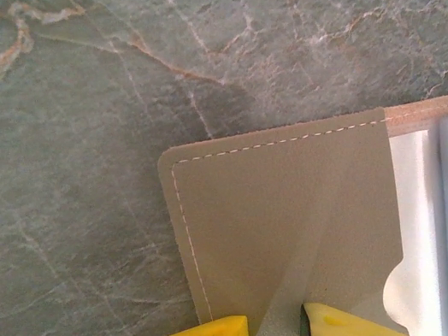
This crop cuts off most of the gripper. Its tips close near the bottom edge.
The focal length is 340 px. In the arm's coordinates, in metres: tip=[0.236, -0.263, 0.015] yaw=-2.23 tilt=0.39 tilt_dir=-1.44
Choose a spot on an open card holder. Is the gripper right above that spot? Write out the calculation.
Open card holder: at (282, 222)
Where the gripper would land: (273, 320)
Error right in the picture ~ 0.003 m
Error up in the picture ~ 0.027 m
Picture right, in the arm's axes = (cos(yaw), sin(yaw)) = (cos(-2.23), sin(-2.23)) = (-0.612, -0.790)
Picture up, in the arm's axes = (-sin(yaw), cos(yaw)) = (0.790, -0.612)
Move = error right * picture right + error up * picture up = 0.003 * (-0.612, -0.790) + 0.027 * (0.790, -0.612) = (0.019, -0.019) m
Goal = tip + move = (0.236, -0.263) + (0.019, -0.019) = (0.255, -0.282) m
Length of the move = sqrt(0.019**2 + (-0.019)**2) = 0.027 m
Lined up (within 0.02 m)? 0.027 >= 0.02, so no
